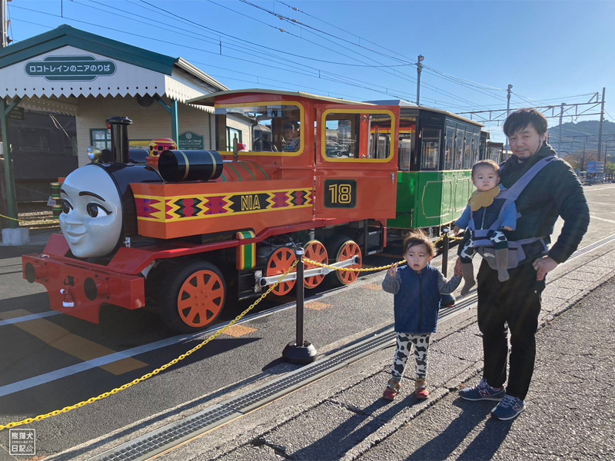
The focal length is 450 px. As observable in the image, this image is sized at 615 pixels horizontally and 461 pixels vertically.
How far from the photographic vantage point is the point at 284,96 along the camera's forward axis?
5.80 metres

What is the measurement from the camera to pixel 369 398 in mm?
3307

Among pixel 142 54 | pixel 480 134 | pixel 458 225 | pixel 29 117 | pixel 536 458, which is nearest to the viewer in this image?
pixel 536 458

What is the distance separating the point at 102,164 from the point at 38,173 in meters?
15.0

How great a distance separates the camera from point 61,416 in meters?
3.21

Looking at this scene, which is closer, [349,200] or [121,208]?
[121,208]

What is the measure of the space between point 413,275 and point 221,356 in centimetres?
205

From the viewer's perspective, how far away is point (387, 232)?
894 centimetres

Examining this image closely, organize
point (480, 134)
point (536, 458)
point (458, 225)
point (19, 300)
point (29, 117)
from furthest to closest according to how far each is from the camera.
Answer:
point (29, 117) > point (480, 134) > point (19, 300) > point (458, 225) > point (536, 458)

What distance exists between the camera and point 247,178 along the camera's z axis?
18.2 ft

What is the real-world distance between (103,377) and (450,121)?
24.8ft

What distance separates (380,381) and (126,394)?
6.52 feet

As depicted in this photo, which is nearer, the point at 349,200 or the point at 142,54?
the point at 349,200

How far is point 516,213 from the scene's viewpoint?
9.38 ft

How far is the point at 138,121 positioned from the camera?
39.2ft

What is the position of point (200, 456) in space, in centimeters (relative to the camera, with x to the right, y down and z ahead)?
(-63, 132, 265)

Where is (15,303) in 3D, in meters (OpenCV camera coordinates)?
(-3.71, 0.93, 5.76)

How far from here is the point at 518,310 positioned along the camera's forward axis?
115 inches

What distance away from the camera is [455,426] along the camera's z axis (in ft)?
9.75

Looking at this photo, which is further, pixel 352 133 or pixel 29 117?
pixel 29 117

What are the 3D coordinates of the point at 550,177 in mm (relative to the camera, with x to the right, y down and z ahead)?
(1491, -329, 2787)

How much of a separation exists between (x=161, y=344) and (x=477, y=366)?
2983mm

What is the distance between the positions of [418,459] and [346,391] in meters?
0.86
